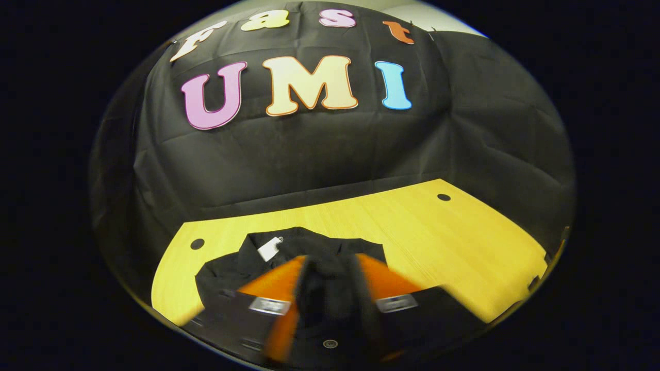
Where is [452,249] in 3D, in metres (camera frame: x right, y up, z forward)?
(0.274, -0.157, 0.260)

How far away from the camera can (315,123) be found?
0.562 metres

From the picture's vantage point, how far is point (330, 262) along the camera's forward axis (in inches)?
10.74

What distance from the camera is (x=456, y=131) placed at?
0.649m

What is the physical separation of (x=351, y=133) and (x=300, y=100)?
0.799ft

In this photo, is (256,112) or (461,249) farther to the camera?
(256,112)

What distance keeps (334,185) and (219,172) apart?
1.562 feet

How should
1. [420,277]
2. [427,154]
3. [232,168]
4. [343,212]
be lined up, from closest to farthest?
[420,277]
[343,212]
[232,168]
[427,154]

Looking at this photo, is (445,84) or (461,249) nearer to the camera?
(461,249)

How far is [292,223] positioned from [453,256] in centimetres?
40.8

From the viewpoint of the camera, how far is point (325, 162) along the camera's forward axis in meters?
0.632

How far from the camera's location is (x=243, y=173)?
1.838ft

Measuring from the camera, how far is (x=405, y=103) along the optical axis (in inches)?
22.68

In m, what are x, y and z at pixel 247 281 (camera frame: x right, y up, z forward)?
(-0.152, -0.198, 0.225)

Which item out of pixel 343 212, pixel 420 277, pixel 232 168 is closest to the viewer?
pixel 420 277

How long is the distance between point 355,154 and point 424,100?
494 mm

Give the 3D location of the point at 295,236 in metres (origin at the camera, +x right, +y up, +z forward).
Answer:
(-0.076, -0.127, 0.347)

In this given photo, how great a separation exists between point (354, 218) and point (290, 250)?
7.53 inches

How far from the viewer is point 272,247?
1.034ft

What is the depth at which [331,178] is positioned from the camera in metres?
0.666

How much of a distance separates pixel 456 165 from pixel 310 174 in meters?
0.776

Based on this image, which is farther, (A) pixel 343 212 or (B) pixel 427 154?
(B) pixel 427 154

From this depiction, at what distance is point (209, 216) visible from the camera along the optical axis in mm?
578
